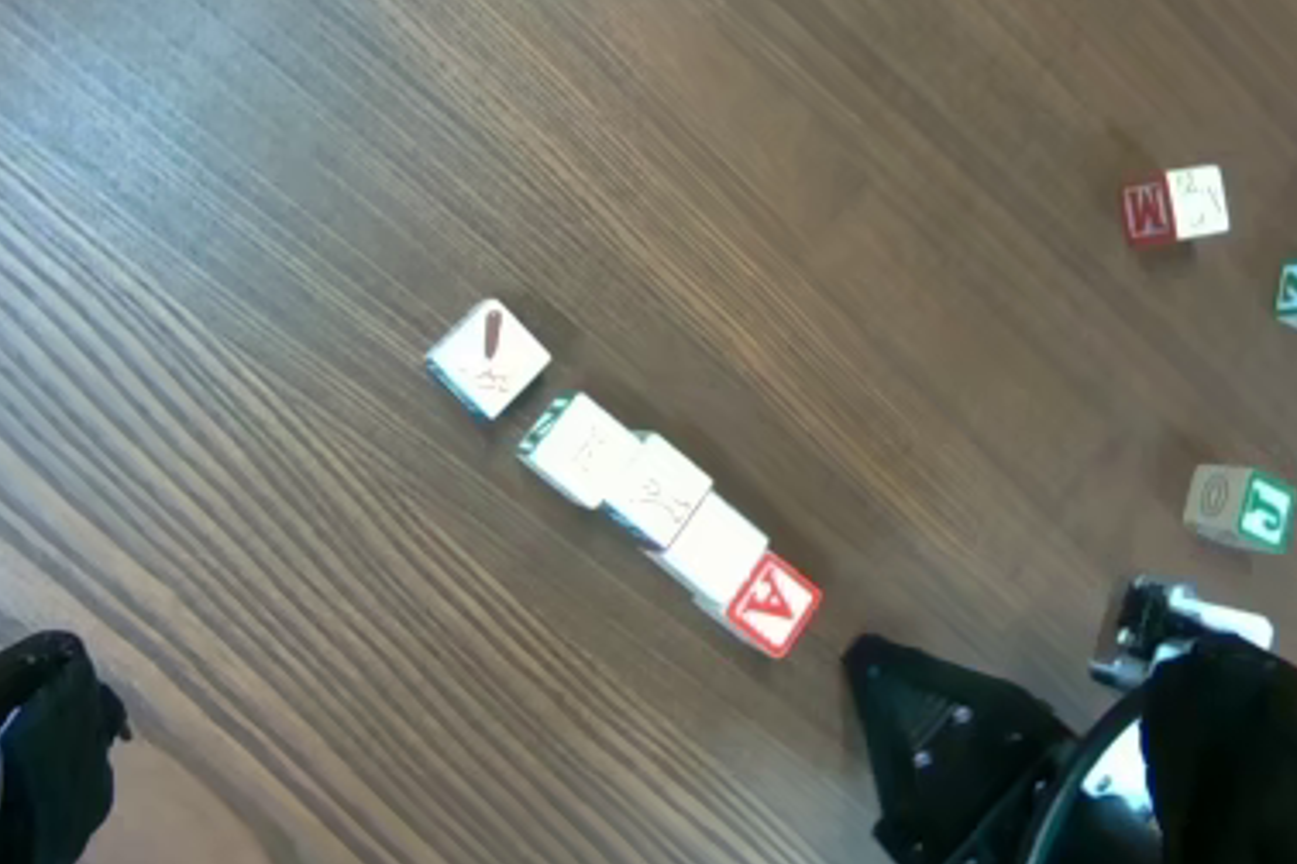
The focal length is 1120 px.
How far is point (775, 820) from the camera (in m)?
0.43
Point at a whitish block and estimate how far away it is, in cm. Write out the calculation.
Position in the image: (490, 359)
Endpoints: (454, 391), (520, 325)
Span in the image = sqrt((520 - 454)^2 + (391 - 325)^2) = 93 px
Real span: about 3.1 cm
Depth = focal length * real span / span in the image = 1120 * 3.1 / 93 = 37.3 cm
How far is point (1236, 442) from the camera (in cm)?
51.9
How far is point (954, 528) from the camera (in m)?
0.47
